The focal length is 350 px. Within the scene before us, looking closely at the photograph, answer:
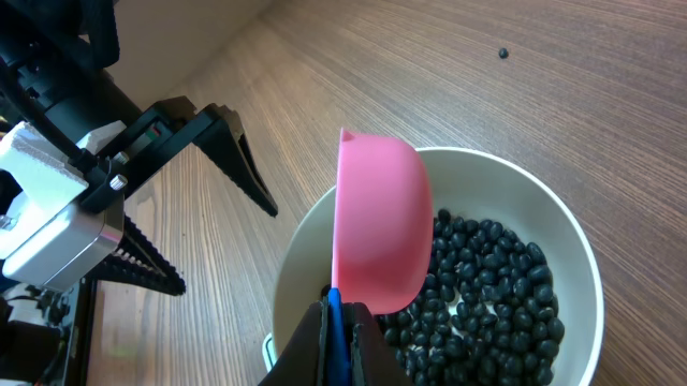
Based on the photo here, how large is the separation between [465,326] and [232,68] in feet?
2.17

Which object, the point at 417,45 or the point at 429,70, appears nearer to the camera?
the point at 429,70

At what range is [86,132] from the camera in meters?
0.19

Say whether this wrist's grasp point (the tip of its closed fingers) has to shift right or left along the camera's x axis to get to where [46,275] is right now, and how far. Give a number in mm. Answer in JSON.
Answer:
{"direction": "left", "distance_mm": 125}

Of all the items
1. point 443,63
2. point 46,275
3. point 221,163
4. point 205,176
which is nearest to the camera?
point 46,275

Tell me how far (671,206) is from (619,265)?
0.05m

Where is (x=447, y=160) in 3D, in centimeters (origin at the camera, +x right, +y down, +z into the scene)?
(6.5, -1.9, 21.0)

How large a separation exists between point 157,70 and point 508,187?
0.81 metres

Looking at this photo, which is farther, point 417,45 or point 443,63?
point 417,45

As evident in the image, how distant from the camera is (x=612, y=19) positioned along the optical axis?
1.041ft

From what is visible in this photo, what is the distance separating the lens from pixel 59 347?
431mm

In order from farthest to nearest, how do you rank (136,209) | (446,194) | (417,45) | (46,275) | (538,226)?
1. (136,209)
2. (417,45)
3. (446,194)
4. (538,226)
5. (46,275)

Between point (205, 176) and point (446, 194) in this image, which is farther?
point (205, 176)

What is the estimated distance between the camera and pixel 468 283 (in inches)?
8.25

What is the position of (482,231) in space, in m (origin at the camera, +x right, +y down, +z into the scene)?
(0.090, 0.025, 0.219)

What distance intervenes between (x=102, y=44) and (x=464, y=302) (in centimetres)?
25.2

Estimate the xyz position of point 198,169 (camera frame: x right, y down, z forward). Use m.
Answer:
(-0.225, -0.035, 0.552)

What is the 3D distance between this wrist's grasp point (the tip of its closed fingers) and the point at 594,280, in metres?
0.11

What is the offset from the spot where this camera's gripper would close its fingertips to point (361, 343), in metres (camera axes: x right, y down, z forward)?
(0.004, -0.005, -0.026)

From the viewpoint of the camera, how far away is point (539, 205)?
173mm

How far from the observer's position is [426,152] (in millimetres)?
216

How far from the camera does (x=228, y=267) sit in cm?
40.0

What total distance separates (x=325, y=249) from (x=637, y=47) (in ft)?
1.02

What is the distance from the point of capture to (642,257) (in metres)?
0.22

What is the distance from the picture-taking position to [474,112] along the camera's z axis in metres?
0.34

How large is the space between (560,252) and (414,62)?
317 mm

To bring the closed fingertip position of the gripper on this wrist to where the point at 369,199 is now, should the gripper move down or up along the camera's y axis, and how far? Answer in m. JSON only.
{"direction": "up", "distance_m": 0.032}
